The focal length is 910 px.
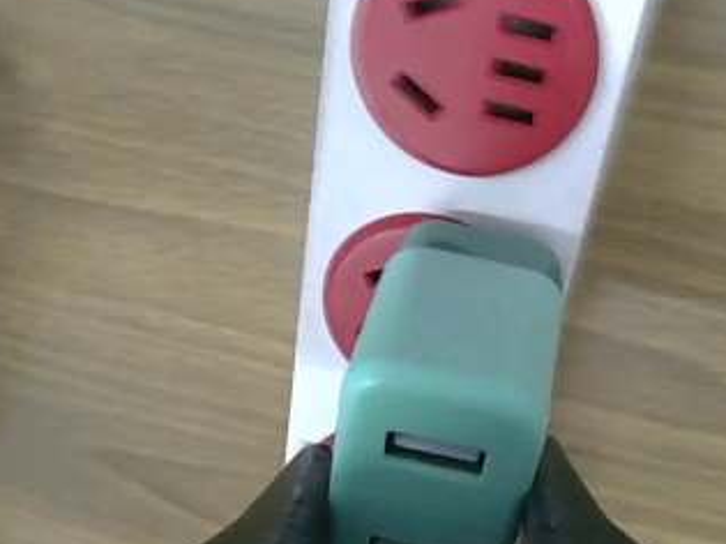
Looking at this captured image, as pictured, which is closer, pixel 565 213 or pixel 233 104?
pixel 565 213

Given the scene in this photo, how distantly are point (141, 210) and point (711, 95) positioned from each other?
127 mm

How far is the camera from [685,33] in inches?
5.84

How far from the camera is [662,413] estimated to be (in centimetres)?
17.8

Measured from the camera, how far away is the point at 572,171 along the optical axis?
0.135 meters

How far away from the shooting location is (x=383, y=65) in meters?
0.136

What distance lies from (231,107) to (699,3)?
9.4 centimetres

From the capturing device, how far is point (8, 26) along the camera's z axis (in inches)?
8.21

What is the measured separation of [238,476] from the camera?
238mm

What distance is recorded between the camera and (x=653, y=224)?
0.536 feet

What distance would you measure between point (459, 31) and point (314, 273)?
0.169 feet

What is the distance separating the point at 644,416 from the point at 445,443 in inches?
3.19

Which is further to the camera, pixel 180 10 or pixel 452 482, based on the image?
pixel 180 10

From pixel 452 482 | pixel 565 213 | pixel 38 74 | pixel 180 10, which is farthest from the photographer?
pixel 38 74

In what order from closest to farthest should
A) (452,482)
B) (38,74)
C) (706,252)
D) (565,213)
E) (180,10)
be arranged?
(452,482) → (565,213) → (706,252) → (180,10) → (38,74)

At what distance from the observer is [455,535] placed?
0.388 feet

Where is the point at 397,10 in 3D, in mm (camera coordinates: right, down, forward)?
(5, -37, 132)

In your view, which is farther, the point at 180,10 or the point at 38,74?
the point at 38,74

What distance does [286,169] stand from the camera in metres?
0.193

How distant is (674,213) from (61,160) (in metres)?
0.138

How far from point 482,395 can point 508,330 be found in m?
0.013

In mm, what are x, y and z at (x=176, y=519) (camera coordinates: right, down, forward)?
(-52, 69, 256)

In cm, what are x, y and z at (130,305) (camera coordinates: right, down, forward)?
(-5.6, 0.9, 22.9)
